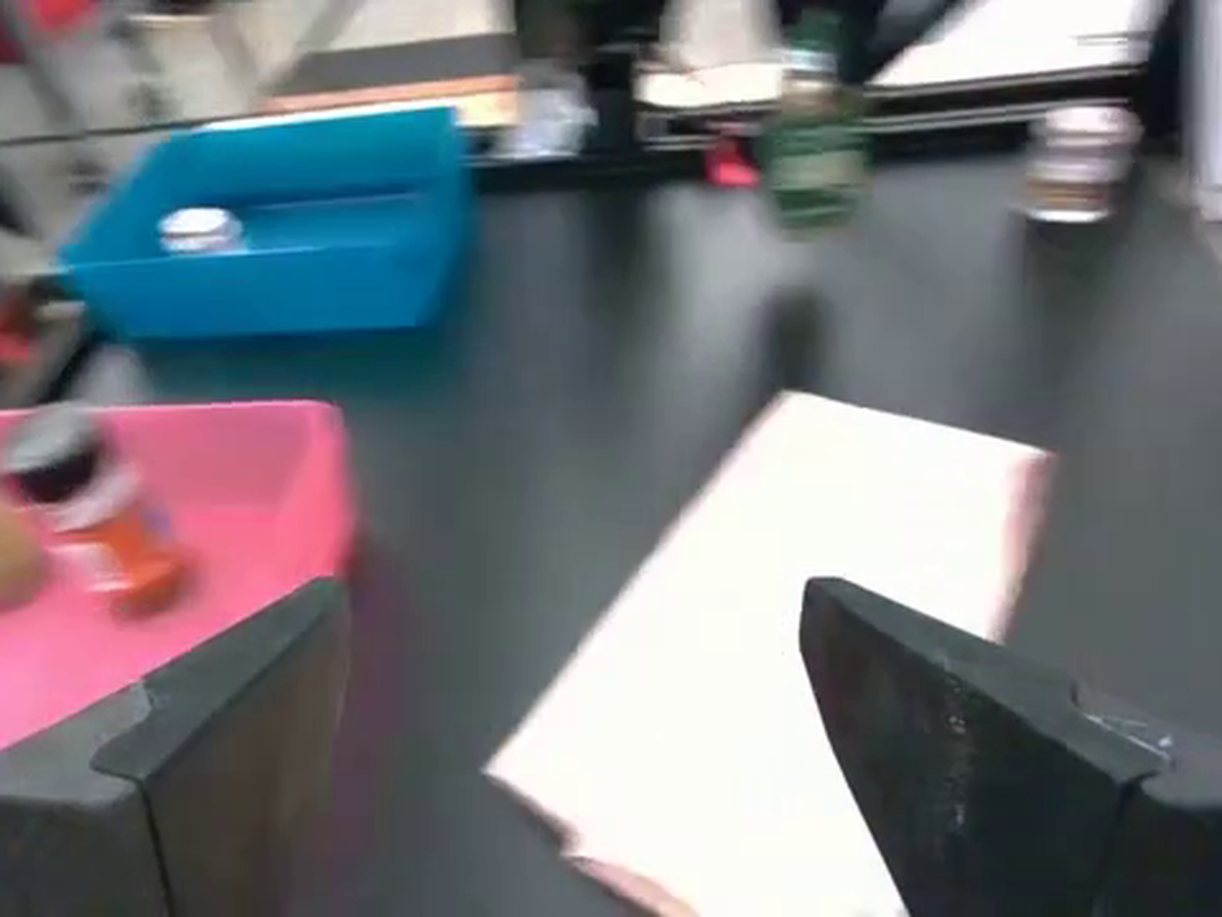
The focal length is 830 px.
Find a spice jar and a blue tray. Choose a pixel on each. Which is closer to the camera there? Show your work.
Spice jar: at (64, 469), depth ≈ 33.7 cm
Blue tray: at (347, 189), depth ≈ 64.6 cm
Depths: 33.7 < 64.6
Answer: spice jar
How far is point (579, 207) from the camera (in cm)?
60.0
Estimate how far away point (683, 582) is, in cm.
35.6
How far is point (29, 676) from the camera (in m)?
0.386
